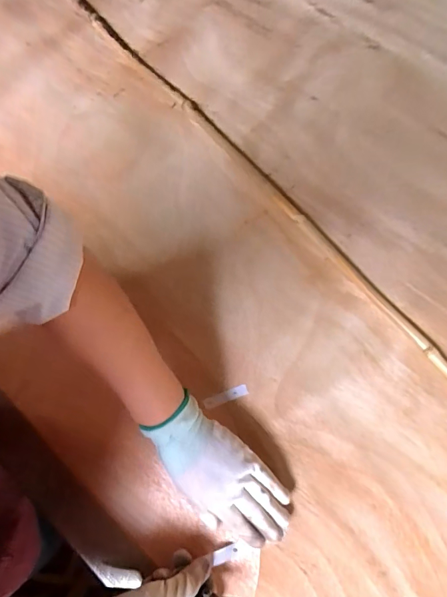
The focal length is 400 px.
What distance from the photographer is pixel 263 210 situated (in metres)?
0.620

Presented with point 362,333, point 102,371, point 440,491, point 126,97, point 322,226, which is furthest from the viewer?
point 126,97

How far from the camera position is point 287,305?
0.548 meters

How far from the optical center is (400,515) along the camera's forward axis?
17.33 inches

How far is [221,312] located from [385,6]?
688 millimetres

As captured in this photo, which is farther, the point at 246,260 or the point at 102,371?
the point at 246,260

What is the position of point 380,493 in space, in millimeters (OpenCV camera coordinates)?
(176, 224, 448)

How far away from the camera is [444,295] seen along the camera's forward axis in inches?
22.80

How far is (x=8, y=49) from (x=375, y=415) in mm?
885

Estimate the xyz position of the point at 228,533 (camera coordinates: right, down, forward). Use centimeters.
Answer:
(0.5, 26.5, 41.7)

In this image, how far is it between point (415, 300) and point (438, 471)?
0.725 ft

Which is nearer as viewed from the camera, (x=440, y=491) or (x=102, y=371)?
(x=102, y=371)

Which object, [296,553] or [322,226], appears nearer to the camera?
[296,553]

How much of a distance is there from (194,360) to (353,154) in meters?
0.409

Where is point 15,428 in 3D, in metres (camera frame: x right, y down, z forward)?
(-0.280, 0.175, 0.489)

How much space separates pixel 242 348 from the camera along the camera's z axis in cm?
51.5

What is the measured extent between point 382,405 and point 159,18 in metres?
0.824

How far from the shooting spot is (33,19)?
2.789 feet

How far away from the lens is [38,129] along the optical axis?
709 millimetres

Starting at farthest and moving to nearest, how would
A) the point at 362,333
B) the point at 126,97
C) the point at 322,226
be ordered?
the point at 126,97
the point at 322,226
the point at 362,333

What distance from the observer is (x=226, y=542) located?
1.361 ft

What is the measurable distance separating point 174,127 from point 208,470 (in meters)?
0.546

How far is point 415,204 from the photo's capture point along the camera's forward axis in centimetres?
64.2
